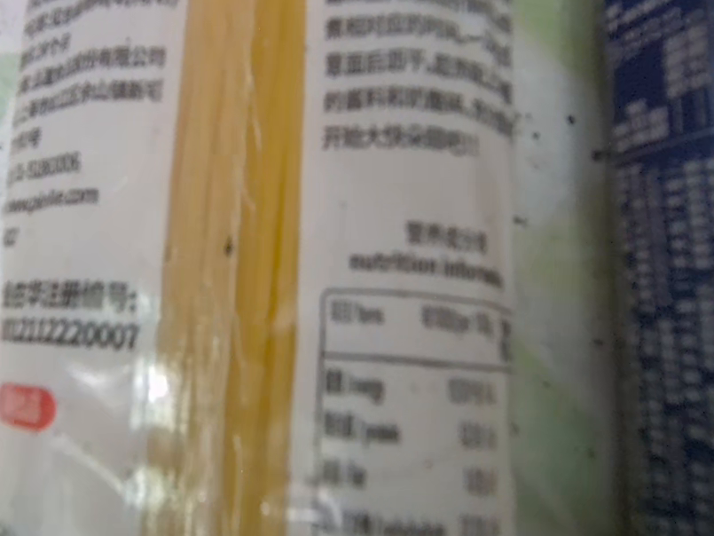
Operator: what depth is point (603, 461) at
[cm]
Robot: About 11.4 cm
Operator: what depth is point (101, 89) at
[cm]
Robot: About 6.5 cm
Operator: what depth is point (683, 419) at
[cm]
Robot: About 9.4 cm
Operator: what depth is point (181, 300) at
[cm]
Robot: About 6.2 cm
Operator: what depth is point (282, 74) at
[cm]
Robot: About 6.6 cm
